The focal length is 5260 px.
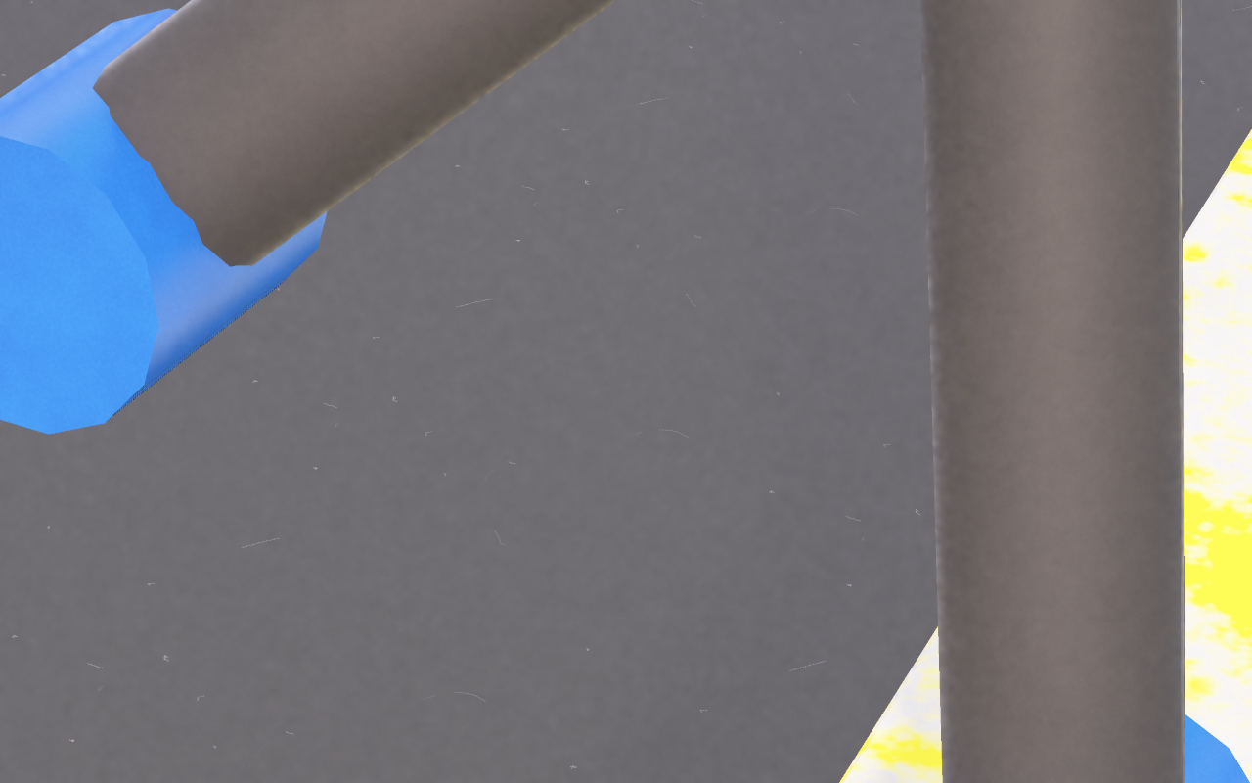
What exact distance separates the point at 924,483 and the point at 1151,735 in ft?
7.26

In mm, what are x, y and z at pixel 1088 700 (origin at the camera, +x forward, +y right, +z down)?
(1182, 104, 69)

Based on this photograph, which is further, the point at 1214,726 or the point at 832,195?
the point at 832,195

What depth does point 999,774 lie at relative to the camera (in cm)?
119.5

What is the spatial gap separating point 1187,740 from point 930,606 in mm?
2024

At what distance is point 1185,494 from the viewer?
1.62 metres

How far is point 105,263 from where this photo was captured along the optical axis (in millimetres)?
1168

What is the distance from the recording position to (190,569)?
3.26 metres

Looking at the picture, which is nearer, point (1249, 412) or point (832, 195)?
point (1249, 412)

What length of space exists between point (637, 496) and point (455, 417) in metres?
0.15

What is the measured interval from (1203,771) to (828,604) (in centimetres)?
202.6

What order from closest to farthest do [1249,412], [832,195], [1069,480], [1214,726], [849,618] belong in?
1. [1069,480]
2. [1214,726]
3. [1249,412]
4. [849,618]
5. [832,195]

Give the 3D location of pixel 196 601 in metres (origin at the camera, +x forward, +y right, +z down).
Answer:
(3.230, -0.264, 0.129)

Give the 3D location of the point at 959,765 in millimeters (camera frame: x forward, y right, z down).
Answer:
(1205, 76, 86)

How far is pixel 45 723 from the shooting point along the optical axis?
3.10m

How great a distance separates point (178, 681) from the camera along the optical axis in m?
3.15

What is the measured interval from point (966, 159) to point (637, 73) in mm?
2816

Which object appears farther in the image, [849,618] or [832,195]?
[832,195]

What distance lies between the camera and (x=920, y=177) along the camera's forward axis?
12.486ft

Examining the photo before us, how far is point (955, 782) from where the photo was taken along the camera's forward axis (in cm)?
121.0

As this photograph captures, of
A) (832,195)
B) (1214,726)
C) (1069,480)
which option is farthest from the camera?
(832,195)

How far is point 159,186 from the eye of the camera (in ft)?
3.85

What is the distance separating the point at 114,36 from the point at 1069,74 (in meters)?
0.24
